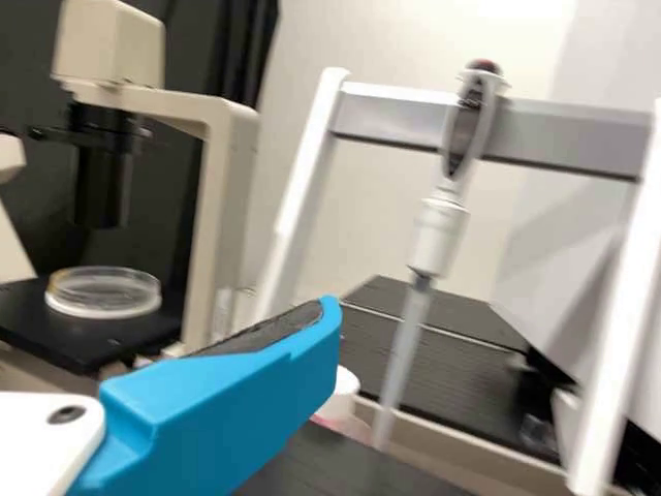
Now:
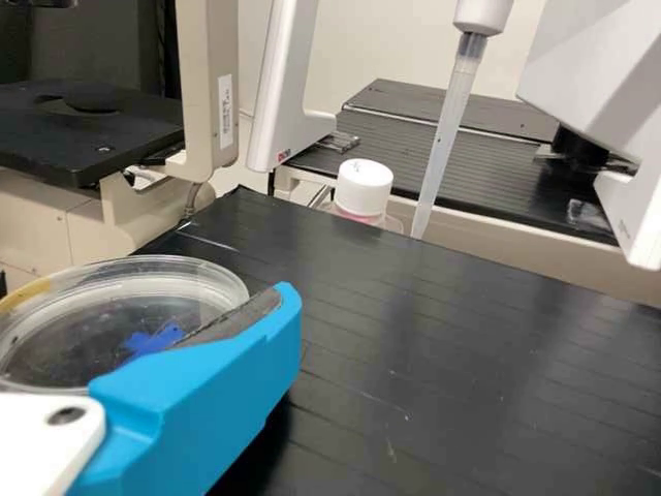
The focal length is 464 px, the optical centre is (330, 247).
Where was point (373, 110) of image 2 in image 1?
[364, 307]
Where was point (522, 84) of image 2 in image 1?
[492, 299]
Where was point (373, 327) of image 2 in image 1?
out of view
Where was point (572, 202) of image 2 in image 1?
[527, 417]
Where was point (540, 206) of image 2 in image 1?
[498, 420]
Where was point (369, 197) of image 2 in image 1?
[337, 403]
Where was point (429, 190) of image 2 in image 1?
[389, 399]
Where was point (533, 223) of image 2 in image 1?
[488, 438]
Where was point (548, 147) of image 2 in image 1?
[522, 357]
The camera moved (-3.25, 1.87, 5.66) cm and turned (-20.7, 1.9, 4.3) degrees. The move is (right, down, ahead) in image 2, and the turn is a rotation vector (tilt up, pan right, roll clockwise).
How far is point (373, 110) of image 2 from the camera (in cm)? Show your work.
Same point in image 1: (364, 307)
Lens distortion: small
Corrected for the turn = (364, 307) rotated by (20.7, -1.9, -4.3) degrees = (347, 135)
Shift in x = 347 - 373 = -26 px
Pixels from centre = 347 - 330 = 17 px
Depth = (focal length * move right - pixels from centre * move ahead) / shift = (464 * (-3.25) - 17 * 5.66) / (-26) = (-1508 - 96.22) / (-26) = -1604.22 / (-26) = 61.7 cm
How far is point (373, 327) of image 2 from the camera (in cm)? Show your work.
Same point in image 1: out of view, so can't triangulate
Depth by eye: about 21.8 cm
